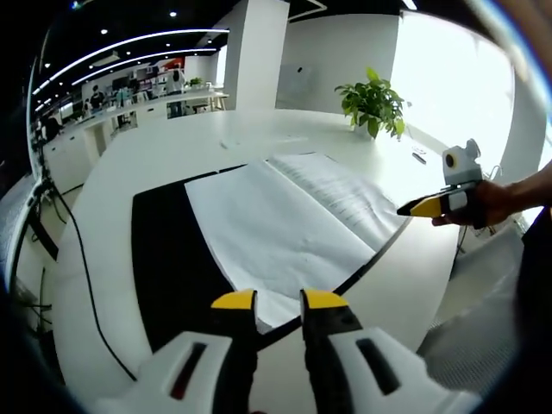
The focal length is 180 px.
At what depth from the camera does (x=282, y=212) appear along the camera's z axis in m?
0.276

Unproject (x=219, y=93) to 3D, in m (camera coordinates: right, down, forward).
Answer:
(-0.840, -1.624, 2.139)

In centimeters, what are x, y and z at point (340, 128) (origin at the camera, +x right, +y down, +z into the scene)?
(32.7, -41.2, 85.8)

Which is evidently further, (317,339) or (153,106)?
(153,106)

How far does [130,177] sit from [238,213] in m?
0.302

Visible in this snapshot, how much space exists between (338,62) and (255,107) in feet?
5.179

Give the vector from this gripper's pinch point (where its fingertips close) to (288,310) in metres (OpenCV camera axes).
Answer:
(0.007, 0.047, 0.049)

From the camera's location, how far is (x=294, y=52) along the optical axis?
252.5 cm

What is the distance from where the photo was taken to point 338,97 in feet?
7.714

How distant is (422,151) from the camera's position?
1003 mm

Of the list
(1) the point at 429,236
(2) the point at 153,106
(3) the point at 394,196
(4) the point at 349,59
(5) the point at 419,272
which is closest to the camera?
(5) the point at 419,272

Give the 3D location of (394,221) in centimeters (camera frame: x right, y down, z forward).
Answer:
(21.2, 2.6, 28.2)

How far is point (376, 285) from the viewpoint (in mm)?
195

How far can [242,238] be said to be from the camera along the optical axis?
0.233 metres

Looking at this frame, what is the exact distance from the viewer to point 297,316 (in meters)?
0.160

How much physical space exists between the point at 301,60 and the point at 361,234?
139.89 inches

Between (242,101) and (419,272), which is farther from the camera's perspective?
(242,101)

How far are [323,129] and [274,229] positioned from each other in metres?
0.694

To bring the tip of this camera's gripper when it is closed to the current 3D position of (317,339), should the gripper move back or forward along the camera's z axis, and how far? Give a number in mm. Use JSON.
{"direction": "back", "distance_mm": 55}

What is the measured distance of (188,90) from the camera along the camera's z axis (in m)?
3.356

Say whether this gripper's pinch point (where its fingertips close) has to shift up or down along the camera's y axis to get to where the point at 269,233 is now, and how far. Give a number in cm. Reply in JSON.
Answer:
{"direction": "up", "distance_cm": 2.3}

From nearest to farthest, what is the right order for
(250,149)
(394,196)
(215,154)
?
1. (394,196)
2. (215,154)
3. (250,149)

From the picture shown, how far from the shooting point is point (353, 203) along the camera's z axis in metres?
0.309

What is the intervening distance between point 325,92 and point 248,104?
1.271 metres

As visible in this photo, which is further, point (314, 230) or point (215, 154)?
point (215, 154)

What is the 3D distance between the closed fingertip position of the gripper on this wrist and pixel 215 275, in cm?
10.5

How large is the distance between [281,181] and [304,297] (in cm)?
26.4
